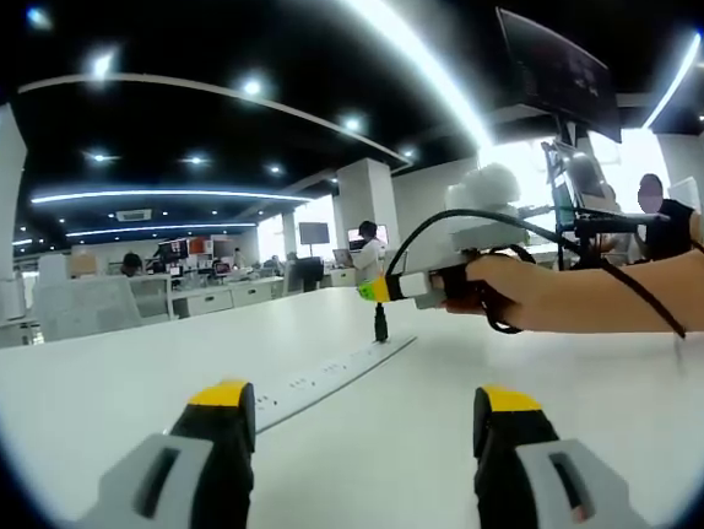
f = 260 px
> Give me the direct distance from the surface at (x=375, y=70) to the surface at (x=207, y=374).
3.09 m.
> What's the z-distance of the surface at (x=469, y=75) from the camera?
2.19 m.
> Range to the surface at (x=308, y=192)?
5.94 m.
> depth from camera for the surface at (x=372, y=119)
3.34 m.
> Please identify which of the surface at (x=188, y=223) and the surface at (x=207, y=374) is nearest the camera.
The surface at (x=207, y=374).
